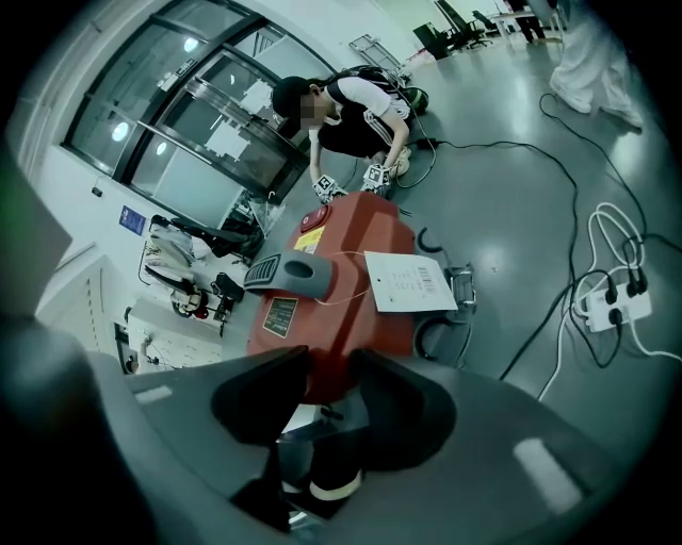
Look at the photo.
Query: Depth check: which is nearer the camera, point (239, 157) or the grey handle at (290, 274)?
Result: Should be the grey handle at (290, 274).
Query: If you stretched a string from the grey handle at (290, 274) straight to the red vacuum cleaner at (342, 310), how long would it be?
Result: Looks like 4.8 centimetres.
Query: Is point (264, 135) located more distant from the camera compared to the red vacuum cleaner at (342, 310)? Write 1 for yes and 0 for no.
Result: 1
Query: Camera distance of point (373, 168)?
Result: Looks like 59.3 centimetres.
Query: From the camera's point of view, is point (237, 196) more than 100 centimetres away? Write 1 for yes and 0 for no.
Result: 1
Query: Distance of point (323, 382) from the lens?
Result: 11.7 centimetres from the camera.
